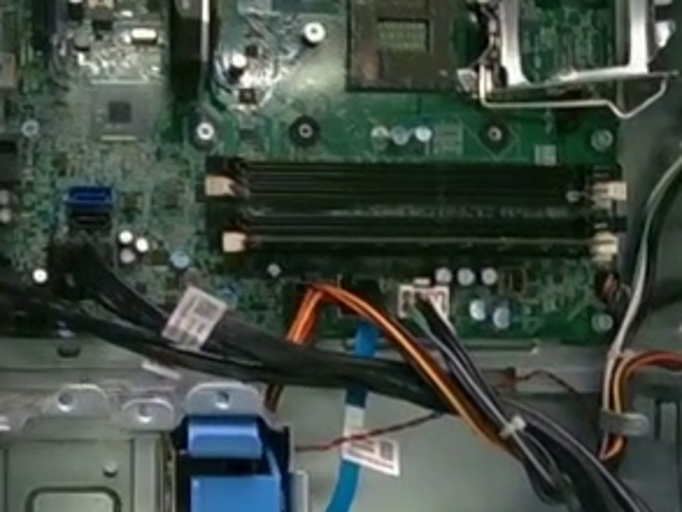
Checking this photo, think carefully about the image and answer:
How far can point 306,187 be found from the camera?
35.4 cm

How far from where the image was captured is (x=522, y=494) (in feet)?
1.28

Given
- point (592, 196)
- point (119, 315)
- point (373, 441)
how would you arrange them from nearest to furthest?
1. point (119, 315)
2. point (373, 441)
3. point (592, 196)

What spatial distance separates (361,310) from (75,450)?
12.8 centimetres

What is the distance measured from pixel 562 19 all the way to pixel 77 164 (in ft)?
0.65

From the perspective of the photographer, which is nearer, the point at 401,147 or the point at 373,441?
the point at 373,441

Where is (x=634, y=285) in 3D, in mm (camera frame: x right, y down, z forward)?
(112, 12, 381)

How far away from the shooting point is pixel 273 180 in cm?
35.2

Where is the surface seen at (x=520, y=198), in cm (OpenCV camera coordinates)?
(6.7, -2.1, 37.3)

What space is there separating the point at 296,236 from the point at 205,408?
5.76 inches

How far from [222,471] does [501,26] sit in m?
0.23

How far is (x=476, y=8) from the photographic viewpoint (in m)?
0.38

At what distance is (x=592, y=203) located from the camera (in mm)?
374

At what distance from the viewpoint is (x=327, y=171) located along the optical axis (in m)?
0.36

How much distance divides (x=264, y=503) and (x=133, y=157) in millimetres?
180

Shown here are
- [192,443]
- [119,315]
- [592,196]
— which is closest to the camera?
[192,443]

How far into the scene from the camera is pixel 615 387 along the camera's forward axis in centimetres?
36.1

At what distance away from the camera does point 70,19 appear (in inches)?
13.75

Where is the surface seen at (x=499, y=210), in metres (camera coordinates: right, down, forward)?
(0.060, -0.017, 0.373)

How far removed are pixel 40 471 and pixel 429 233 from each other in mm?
177

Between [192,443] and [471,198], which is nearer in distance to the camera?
[192,443]

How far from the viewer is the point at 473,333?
1.221ft
